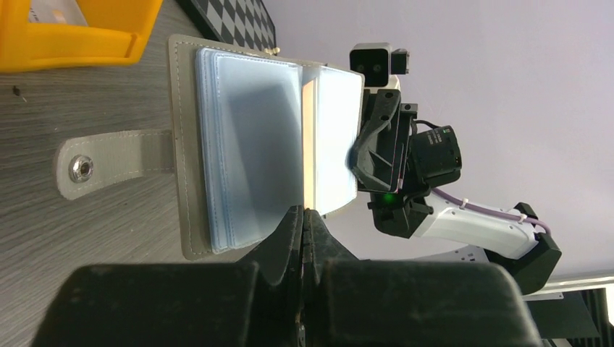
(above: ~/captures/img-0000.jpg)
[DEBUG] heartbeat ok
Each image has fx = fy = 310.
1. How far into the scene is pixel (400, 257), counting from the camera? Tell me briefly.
About 88.5cm.
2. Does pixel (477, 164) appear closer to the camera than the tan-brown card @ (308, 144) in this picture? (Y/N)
N
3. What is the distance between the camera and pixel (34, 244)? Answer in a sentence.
It's about 19.3cm away.
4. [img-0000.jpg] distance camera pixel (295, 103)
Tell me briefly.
About 17.5cm.
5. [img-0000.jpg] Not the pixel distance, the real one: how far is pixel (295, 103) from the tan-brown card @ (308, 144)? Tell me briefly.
About 2.5cm.
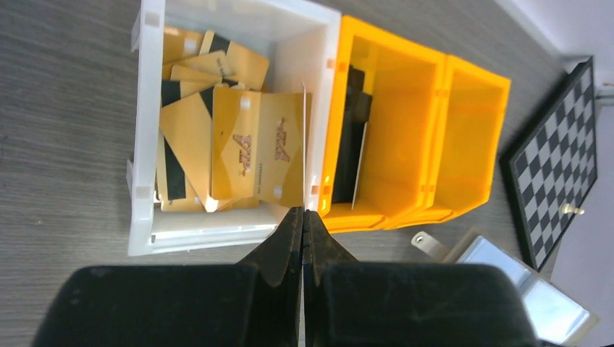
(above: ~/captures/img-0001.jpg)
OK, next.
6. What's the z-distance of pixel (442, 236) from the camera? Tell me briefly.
Around 46.4cm.
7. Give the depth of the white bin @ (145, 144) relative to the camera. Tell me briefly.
About 16.4cm from the camera.
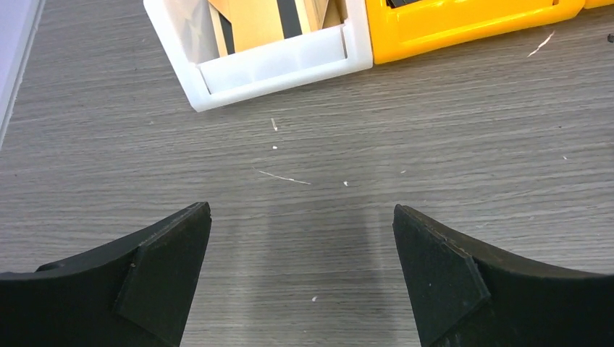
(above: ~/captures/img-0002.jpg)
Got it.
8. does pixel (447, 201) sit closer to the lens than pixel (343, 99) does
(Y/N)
Y
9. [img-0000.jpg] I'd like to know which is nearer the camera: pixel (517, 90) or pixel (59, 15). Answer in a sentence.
Pixel (59, 15) is closest.
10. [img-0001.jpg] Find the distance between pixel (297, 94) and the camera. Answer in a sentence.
I'd estimate 22.8cm.
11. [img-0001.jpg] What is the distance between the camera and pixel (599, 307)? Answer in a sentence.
The camera is 68.1cm from pixel (599, 307).
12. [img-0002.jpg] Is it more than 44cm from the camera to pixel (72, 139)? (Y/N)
N
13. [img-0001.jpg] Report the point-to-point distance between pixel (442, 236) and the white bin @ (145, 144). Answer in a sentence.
The distance is about 42.8cm.
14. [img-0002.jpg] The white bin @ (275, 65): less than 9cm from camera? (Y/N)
N
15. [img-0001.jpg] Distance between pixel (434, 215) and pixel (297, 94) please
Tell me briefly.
24.2cm or so.
